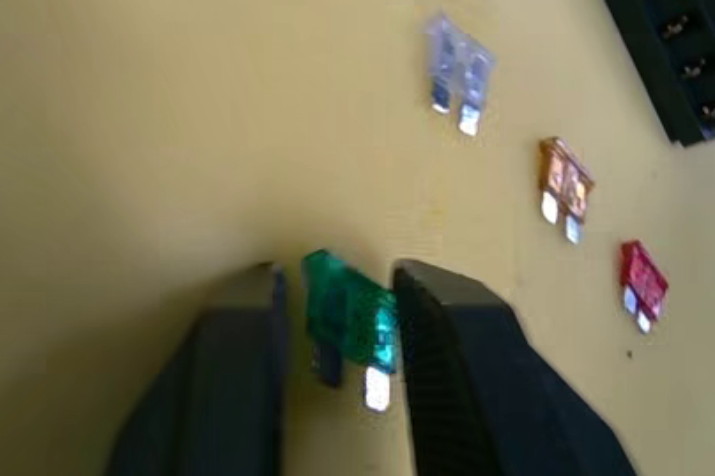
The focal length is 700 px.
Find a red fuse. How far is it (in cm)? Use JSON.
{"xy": [645, 284], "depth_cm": 18.0}
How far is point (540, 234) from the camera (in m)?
0.153
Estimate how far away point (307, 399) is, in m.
0.095
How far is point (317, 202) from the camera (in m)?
0.108
